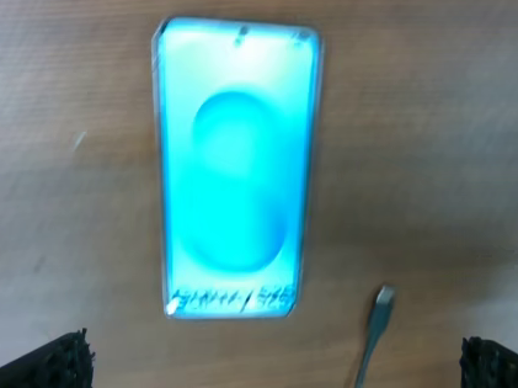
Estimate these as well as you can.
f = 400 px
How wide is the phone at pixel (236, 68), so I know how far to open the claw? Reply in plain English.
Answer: Side to side, the width of the phone at pixel (236, 68) is about 7.0 cm.
